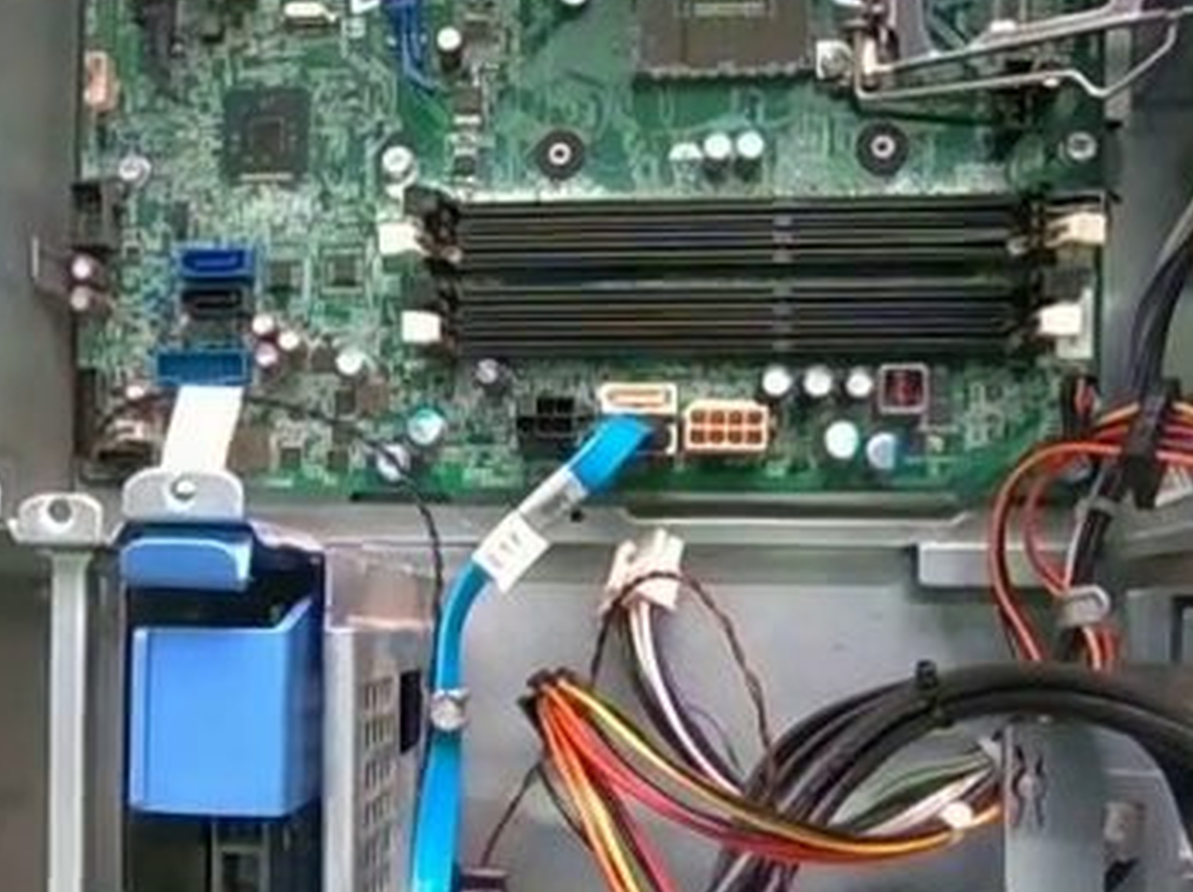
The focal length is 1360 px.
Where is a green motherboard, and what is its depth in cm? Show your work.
Position in the image: (476, 162)
Edge pixels: (83, 143), (1105, 143)
Span in pixels = 1105 - 83 = 1022 px
Physical span ≈ 24.5 cm
Distance from the camera = focal length × physical span / span in pixels = 1360 × 24.5 / 1022 = 32.6 cm
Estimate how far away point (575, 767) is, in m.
0.277
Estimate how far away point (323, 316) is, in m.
0.332
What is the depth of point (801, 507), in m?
0.328
